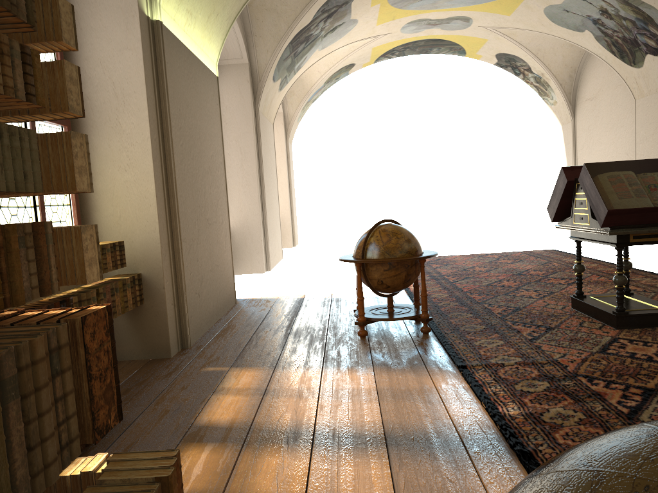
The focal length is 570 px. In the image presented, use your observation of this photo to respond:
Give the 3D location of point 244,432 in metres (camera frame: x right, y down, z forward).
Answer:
(-0.65, 1.34, 4.35)

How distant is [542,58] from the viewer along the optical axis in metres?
20.7

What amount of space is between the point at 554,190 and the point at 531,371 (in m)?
3.33

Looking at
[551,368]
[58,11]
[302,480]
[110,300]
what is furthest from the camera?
[110,300]

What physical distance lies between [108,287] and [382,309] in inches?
138

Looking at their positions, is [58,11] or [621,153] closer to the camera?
[58,11]

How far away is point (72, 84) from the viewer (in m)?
2.53

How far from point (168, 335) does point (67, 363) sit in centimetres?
439

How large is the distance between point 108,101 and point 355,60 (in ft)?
54.4

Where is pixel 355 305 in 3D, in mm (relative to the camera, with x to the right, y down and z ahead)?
(435, 784, 9293)

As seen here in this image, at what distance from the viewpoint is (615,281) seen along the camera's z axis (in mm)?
6585

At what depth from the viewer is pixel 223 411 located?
4.83m

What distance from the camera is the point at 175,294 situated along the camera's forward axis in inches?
277

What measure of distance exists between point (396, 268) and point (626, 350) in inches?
103

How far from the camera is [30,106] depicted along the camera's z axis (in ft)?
7.60

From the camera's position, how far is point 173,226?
22.9 ft

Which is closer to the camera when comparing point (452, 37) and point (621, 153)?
point (621, 153)

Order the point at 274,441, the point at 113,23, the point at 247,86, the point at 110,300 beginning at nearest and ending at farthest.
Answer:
1. the point at 274,441
2. the point at 110,300
3. the point at 113,23
4. the point at 247,86

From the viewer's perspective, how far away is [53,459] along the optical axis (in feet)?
7.25

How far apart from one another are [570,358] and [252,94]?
1103 centimetres

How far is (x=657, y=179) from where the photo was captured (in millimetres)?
6461

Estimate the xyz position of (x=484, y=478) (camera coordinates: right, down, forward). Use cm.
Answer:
(94, 133, 343)

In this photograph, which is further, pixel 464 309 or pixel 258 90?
pixel 258 90
